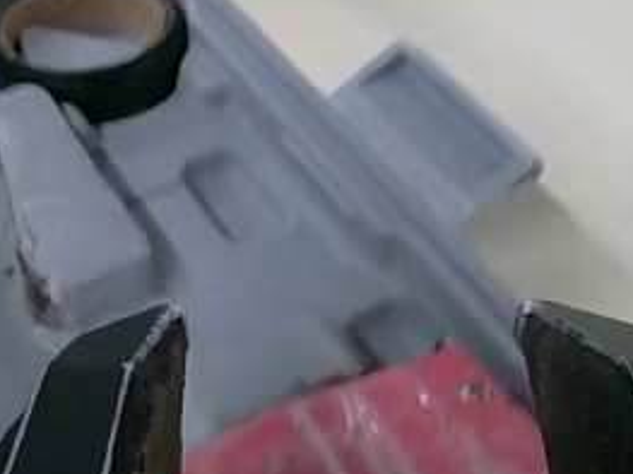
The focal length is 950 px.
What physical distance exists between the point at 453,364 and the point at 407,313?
2.2 cm

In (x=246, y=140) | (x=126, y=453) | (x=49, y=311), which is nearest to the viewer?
(x=126, y=453)

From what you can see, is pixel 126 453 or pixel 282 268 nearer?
pixel 126 453

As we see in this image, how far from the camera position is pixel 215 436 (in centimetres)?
14.6

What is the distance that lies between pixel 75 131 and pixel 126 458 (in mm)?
131

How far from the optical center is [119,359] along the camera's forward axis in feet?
0.272

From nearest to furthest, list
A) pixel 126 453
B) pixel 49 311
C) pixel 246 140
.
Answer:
1. pixel 126 453
2. pixel 49 311
3. pixel 246 140

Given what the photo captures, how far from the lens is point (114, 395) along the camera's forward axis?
0.074 meters

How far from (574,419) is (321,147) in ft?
0.346

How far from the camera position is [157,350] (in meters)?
0.095

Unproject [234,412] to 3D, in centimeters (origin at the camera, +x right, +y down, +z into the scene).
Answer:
(-1.3, 2.8, 14.9)

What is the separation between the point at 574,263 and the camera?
186 millimetres

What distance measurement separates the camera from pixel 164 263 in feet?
0.562

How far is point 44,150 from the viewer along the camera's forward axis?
178mm

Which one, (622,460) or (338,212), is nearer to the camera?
(622,460)

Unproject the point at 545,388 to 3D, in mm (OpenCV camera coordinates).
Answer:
(25, 17, 105)

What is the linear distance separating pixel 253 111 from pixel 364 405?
0.277 ft

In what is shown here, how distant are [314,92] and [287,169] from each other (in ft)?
0.054

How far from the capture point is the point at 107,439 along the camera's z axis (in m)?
0.068

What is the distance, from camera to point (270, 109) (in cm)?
19.9

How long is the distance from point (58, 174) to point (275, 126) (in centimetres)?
4.7

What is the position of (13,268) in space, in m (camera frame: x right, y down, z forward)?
(-0.055, 0.006, 0.170)
